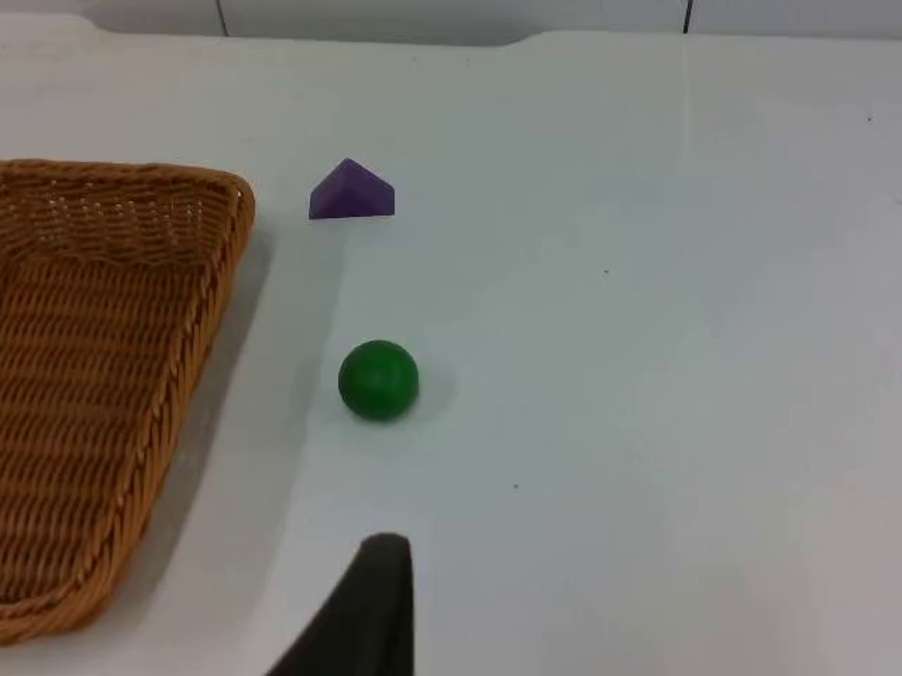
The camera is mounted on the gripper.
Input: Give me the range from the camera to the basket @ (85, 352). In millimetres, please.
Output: Around 507 millimetres
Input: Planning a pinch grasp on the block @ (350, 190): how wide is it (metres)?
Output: Around 0.038 metres
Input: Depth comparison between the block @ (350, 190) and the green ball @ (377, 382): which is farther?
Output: The block
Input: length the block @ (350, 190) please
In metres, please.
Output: Around 0.056 metres
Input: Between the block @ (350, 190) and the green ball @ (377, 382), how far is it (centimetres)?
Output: Around 18.0 centimetres
